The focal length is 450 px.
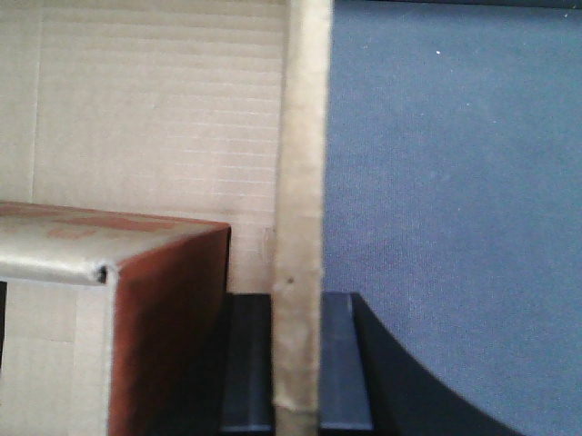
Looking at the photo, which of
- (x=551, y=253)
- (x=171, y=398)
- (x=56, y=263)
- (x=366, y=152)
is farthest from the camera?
(x=366, y=152)

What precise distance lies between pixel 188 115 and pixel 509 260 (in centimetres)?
38.0

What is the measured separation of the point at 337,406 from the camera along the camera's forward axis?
76 mm

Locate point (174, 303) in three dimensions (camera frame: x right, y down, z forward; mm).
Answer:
(-36, 31, 139)

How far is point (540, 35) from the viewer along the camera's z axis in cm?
69.0

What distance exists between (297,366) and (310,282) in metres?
0.014

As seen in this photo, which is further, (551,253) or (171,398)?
(551,253)

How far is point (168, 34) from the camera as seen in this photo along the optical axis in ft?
0.876

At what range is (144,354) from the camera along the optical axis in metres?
0.120

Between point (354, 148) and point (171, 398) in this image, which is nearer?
point (171, 398)

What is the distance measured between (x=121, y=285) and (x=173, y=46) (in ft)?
0.656

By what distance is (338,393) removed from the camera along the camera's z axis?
0.256ft

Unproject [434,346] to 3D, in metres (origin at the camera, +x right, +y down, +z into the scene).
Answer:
(0.138, 0.137, 0.434)

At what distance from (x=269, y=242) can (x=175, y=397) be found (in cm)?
17.8

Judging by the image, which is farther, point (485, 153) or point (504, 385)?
point (485, 153)

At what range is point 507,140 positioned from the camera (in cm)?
57.6

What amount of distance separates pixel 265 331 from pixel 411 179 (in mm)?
482

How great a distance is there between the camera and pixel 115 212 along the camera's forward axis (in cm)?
25.3

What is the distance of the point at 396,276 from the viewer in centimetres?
47.6

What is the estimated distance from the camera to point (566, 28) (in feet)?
2.290

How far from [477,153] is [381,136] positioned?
0.120 metres

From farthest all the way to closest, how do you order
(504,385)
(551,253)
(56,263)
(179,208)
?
1. (551,253)
2. (504,385)
3. (179,208)
4. (56,263)

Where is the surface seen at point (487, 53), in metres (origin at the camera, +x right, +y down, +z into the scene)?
(0.292, -0.223, 0.672)
